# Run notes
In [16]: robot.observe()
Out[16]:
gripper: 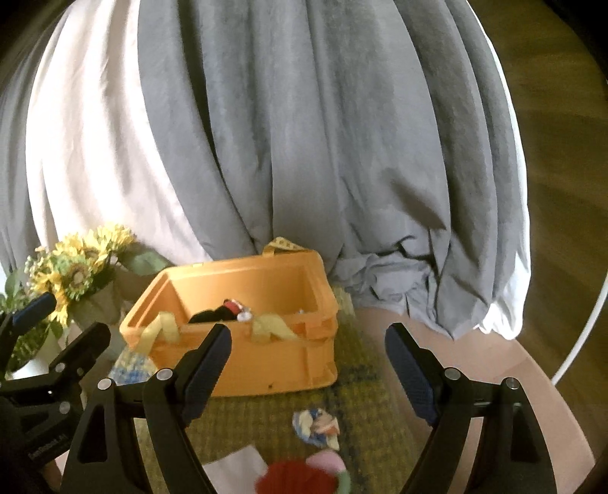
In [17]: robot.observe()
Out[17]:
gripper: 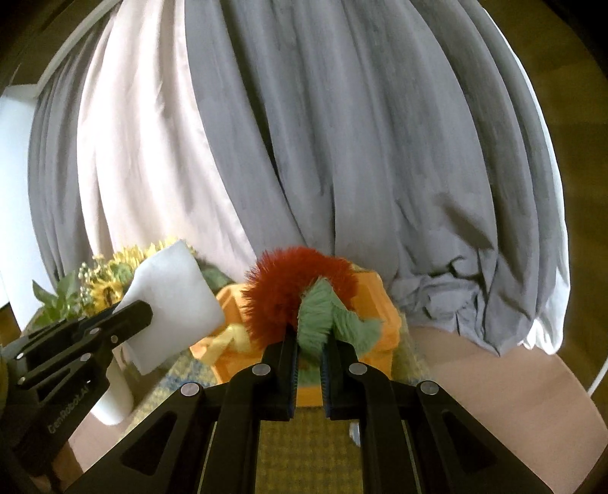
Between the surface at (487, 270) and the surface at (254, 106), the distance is 22 in.
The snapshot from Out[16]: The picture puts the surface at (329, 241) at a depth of 18 in.
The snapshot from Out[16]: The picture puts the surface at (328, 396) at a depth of 12 in.
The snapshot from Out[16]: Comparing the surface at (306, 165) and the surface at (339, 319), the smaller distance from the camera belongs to the surface at (306, 165).
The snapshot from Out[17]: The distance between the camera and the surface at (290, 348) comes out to 3 in.
